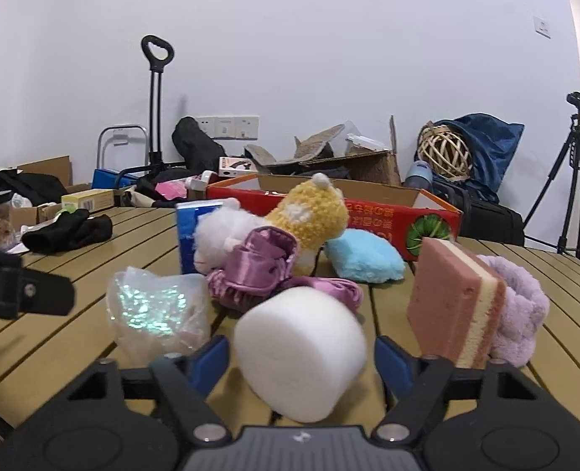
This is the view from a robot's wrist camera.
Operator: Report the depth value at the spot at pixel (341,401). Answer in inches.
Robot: 6 in
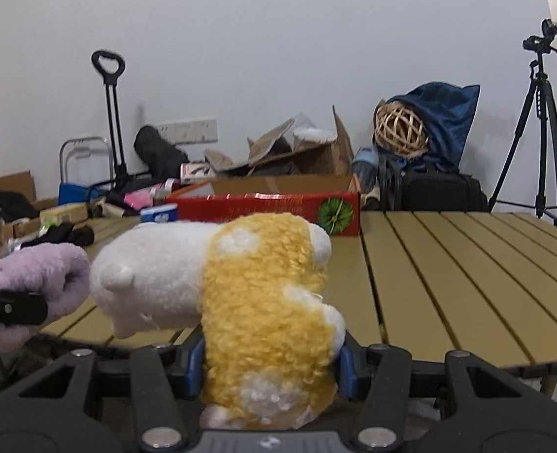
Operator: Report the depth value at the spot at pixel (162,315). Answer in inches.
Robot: 6 in
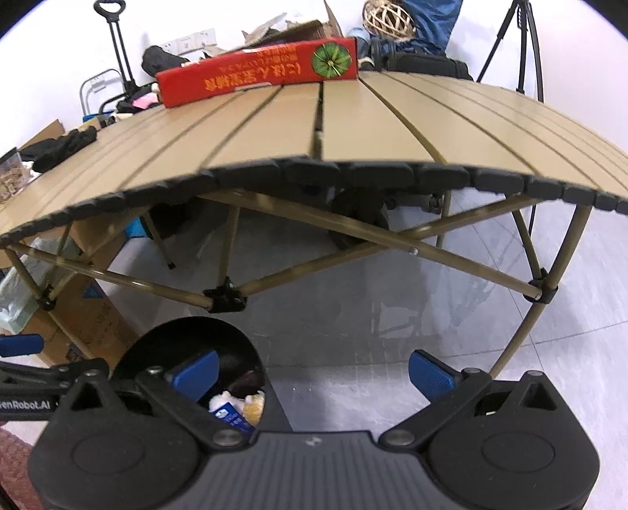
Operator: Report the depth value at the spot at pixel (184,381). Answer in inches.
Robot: 4 in
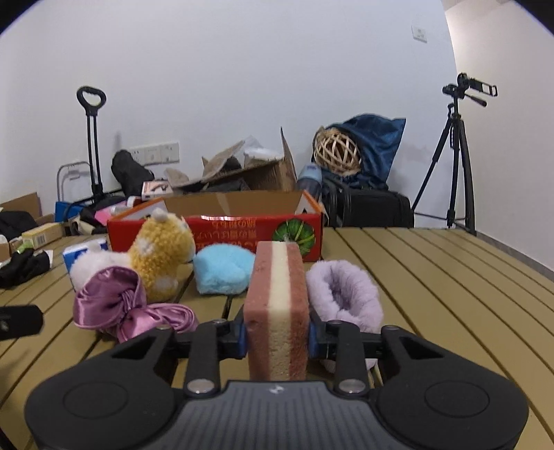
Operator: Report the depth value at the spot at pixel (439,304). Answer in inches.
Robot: 10 in
